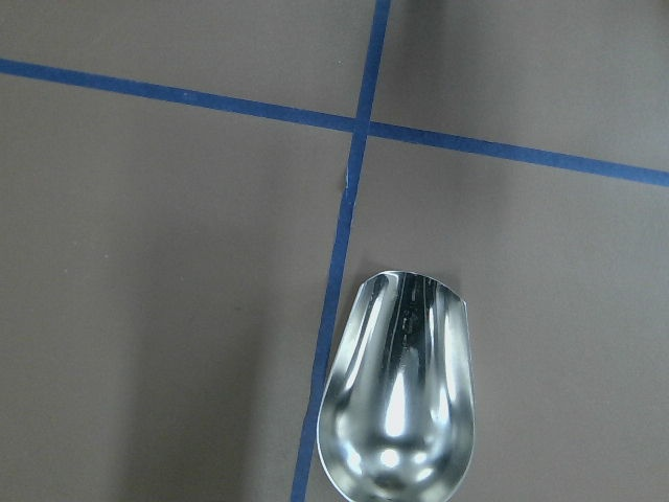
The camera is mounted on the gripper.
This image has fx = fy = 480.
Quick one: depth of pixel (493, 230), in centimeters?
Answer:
It's 33.9cm away.
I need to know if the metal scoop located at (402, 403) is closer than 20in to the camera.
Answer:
yes
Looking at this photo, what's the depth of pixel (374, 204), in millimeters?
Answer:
The depth is 338mm.
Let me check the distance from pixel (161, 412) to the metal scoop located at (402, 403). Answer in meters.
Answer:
My estimate is 0.167m.
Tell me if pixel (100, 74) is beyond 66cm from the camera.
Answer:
no
